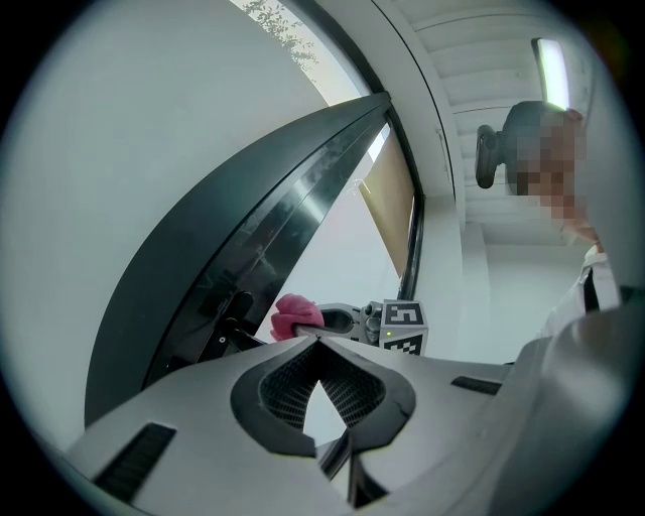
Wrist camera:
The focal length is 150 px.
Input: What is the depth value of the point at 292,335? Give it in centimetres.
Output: about 22.4 centimetres
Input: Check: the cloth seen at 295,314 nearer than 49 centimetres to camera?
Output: yes
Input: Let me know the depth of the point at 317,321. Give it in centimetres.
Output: about 22.6 centimetres
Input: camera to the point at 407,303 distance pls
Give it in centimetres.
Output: about 21.3 centimetres
